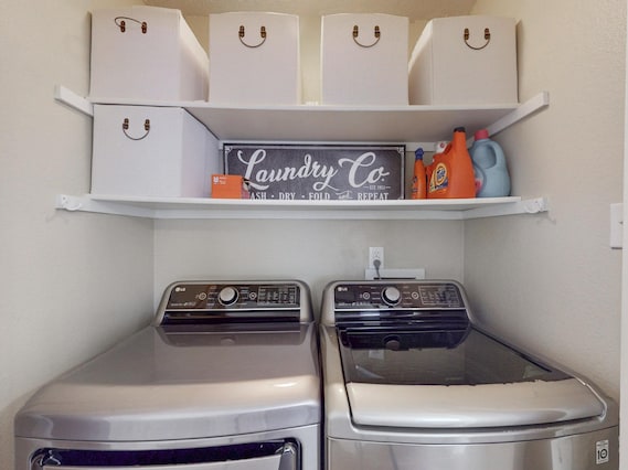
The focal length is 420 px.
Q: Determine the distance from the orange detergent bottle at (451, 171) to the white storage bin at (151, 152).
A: About 99 cm.
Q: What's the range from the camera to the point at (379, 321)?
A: About 151 cm.
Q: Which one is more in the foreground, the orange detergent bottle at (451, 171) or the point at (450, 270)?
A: The orange detergent bottle at (451, 171).
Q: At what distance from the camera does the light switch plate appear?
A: About 99 cm.
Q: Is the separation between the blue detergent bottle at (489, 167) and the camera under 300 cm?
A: Yes.
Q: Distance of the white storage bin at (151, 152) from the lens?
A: About 132 cm.
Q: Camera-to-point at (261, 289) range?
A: About 159 cm.
